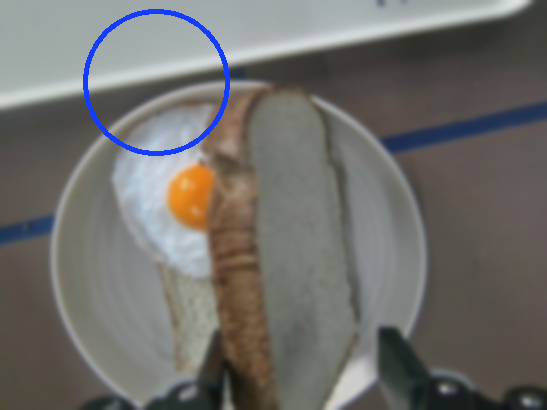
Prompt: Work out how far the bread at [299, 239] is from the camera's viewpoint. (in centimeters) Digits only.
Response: 15

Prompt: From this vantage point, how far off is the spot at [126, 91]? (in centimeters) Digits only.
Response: 21

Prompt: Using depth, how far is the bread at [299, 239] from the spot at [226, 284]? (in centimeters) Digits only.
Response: 4

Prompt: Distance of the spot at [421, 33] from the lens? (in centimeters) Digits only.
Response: 22

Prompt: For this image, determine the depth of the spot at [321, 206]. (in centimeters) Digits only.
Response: 17

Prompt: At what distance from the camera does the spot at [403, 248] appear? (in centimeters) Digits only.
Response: 22

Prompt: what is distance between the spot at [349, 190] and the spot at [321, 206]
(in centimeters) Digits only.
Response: 5

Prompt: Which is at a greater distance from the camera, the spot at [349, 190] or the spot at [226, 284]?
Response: spot at [349, 190]

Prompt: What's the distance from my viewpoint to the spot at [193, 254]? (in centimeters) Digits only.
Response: 21

